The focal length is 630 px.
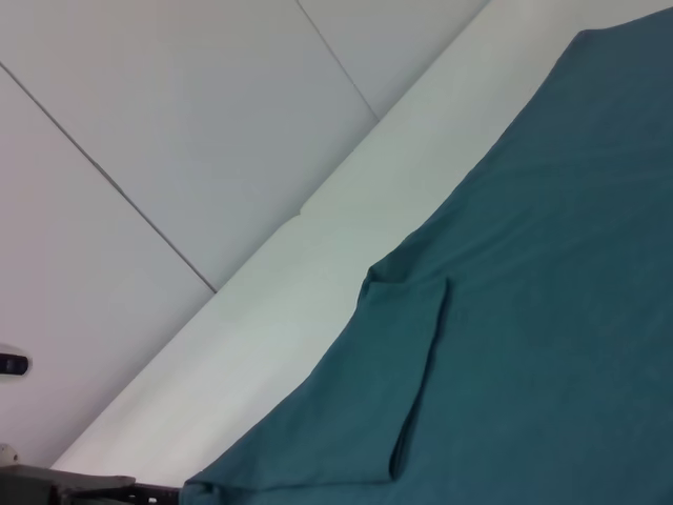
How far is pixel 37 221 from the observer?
30.57 inches

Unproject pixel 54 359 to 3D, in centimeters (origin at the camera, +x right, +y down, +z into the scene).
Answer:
(-35.7, 12.8, 79.6)

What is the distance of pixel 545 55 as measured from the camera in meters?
0.778

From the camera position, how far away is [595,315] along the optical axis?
39.2 centimetres

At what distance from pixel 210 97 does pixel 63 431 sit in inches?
18.66

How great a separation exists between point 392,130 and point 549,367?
0.608 meters

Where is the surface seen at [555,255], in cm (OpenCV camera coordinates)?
(15.3, 0.0, 46.1)

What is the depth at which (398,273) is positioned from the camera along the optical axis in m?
0.572

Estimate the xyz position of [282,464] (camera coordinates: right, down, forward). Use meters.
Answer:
(-0.044, 0.152, 0.466)

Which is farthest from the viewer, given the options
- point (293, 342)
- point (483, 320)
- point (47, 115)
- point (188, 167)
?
point (188, 167)

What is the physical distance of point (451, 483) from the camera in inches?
14.27

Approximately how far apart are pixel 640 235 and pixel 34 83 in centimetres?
68.5

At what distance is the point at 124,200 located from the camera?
2.723 ft

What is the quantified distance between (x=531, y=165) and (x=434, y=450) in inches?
11.96

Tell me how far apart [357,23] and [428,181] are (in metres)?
0.400

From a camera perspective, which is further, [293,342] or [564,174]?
[293,342]

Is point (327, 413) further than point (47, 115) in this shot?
No

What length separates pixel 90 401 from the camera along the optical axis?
2.685ft

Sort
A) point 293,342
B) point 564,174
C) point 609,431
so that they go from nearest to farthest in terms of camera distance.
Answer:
point 609,431 → point 564,174 → point 293,342

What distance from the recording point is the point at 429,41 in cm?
107.2

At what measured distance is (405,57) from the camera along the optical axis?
3.446ft

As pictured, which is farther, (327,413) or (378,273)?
(378,273)

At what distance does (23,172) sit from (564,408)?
2.211 ft
